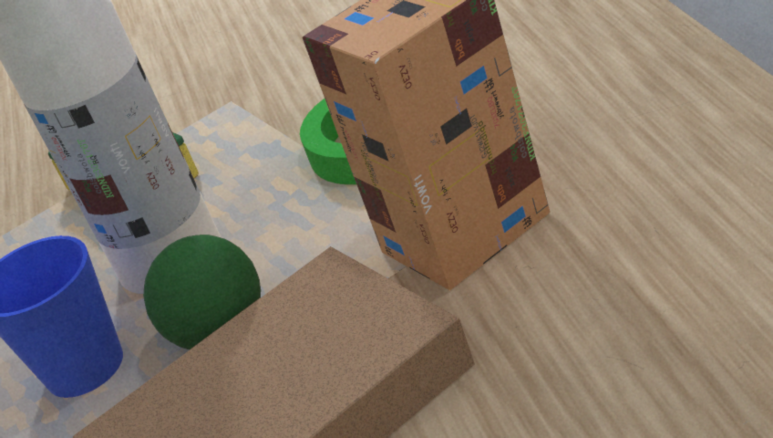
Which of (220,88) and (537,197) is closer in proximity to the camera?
(537,197)

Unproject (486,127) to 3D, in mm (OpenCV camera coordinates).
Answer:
(58, -53, 700)

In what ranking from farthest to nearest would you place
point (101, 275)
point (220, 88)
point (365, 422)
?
point (220, 88) > point (101, 275) > point (365, 422)

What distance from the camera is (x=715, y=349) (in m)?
0.626

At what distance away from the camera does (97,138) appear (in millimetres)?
743

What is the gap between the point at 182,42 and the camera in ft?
3.710

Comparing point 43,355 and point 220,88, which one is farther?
point 220,88

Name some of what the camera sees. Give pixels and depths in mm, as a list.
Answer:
- cup (61,323): 710 mm
- box (431,130): 675 mm

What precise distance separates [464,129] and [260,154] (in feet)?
0.889

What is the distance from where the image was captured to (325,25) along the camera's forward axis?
688 millimetres

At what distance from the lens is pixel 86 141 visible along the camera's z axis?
0.743 metres

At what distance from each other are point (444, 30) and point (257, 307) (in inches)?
7.64

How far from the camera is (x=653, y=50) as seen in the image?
87.8 cm

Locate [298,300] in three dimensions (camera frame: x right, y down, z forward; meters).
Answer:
(-0.051, 0.047, 0.700)

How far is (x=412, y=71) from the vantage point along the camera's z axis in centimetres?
65.3

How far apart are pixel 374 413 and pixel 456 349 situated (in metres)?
0.059

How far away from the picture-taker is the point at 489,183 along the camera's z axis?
0.717 meters

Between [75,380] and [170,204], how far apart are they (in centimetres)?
12.8
